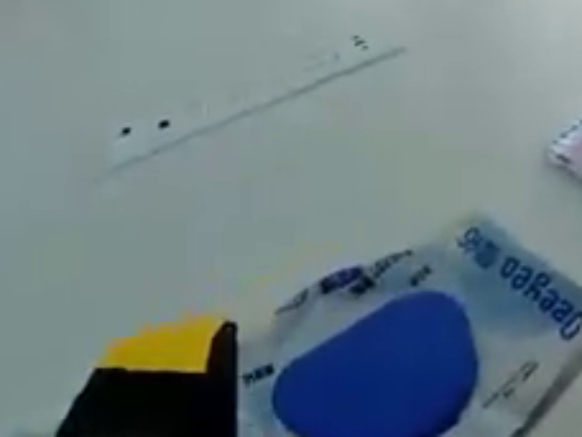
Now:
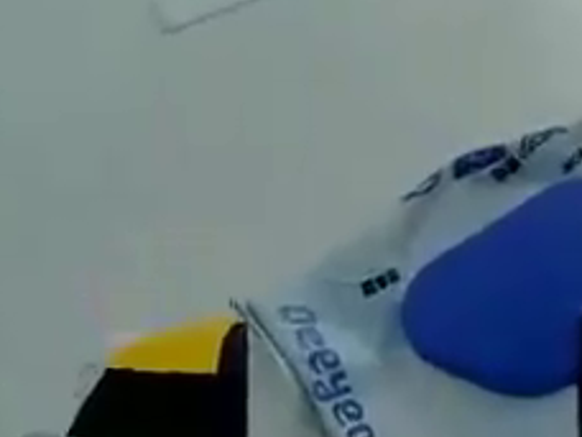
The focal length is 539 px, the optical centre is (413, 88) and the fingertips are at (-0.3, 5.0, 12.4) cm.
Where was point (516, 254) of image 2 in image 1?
[366, 352]
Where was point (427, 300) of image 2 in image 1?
[293, 387]
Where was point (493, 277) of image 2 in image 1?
[343, 371]
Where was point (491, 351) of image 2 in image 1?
[342, 425]
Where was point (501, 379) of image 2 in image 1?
out of view
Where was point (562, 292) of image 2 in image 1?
[402, 382]
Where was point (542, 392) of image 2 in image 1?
out of view
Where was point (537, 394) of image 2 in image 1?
out of view
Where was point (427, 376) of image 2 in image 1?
out of view
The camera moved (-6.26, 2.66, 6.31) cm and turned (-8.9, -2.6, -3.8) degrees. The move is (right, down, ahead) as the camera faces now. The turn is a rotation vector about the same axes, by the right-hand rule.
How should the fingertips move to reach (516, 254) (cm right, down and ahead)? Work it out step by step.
Match in image 1: (366, 352)
Lens distortion: too large to triangulate
Depth ~ 20.4 cm
Right of the camera ~ 4.1 cm
Down from the camera ~ 6.6 cm
Offset = (right, down, depth) - fingertips = (4.1, 6.6, 20.4) - (-0.3, 5.0, 12.4) = (4.4, 1.6, 8.0) cm
Would the fingertips close on that exact spot? no
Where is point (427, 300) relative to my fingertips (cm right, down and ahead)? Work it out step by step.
Match in image 1: (293, 387)
Lens distortion: too large to triangulate
Depth ~ 19.0 cm
Right of the camera ~ 0.5 cm
Down from the camera ~ 7.9 cm
Offset = (right, down, depth) - fingertips = (0.5, 7.9, 19.0) - (-0.3, 5.0, 12.4) = (0.8, 2.9, 6.6) cm
Would the fingertips close on that exact spot? no
